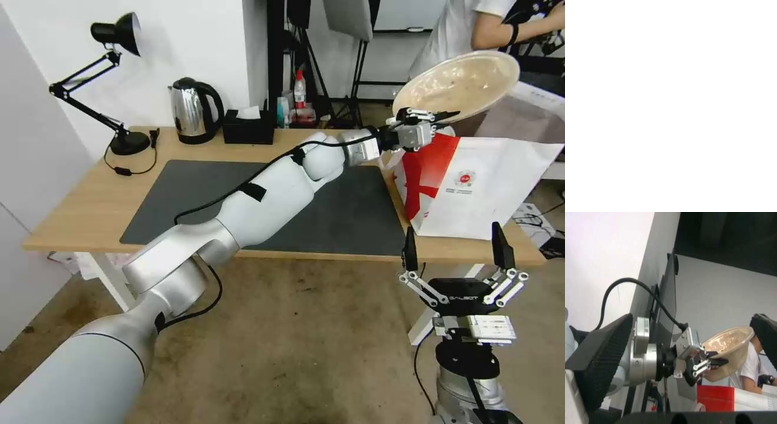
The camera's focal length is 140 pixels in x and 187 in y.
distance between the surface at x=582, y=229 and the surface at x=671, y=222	1.11 m
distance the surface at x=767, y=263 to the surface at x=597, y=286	3.75 m
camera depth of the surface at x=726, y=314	3.12 m
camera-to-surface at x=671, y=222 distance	1.94 m
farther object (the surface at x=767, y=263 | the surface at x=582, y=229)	The surface at x=767, y=263
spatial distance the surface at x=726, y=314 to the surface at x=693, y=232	1.78 m
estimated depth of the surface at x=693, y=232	3.61 m
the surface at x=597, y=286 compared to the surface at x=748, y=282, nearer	The surface at x=597, y=286
